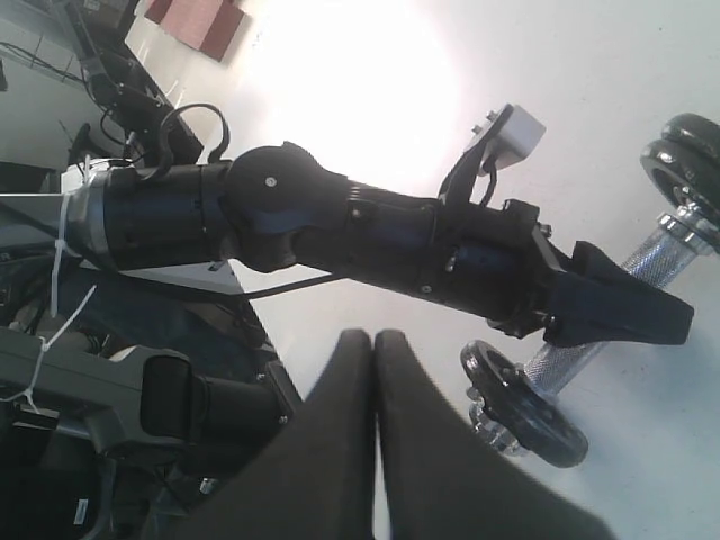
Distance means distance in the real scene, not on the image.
The vector from point 241,92 to point 390,198 has a length of 33.0 in.
The real-world distance between point 374,165 and point 563,122 is approximately 9.2 in.
Along the optical axis, point 563,122 is offset behind point 574,329 by 7.4 in.
In camera coordinates, point 390,198 has a depth of 11.7 in.
The 3D distance between point 574,329 and point 552,164 comes to 8.5 in.
